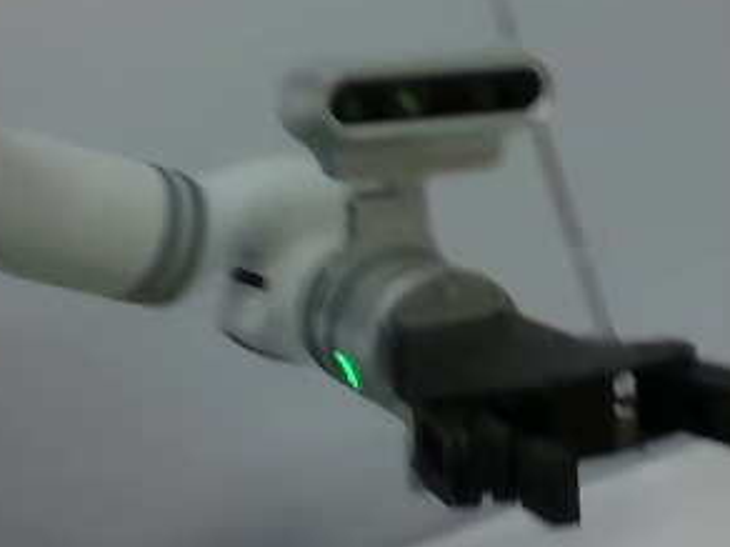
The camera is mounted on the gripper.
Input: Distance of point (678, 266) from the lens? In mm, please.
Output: roughly 874 millimeters
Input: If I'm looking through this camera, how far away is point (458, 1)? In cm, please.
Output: roughly 83.4 centimeters
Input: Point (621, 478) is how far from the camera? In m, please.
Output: roughly 0.889 meters
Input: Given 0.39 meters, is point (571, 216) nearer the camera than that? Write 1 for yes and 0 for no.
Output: 0
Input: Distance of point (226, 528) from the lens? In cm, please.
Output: roughly 89.0 centimeters
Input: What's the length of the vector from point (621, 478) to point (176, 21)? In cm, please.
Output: roughly 36.7 centimeters
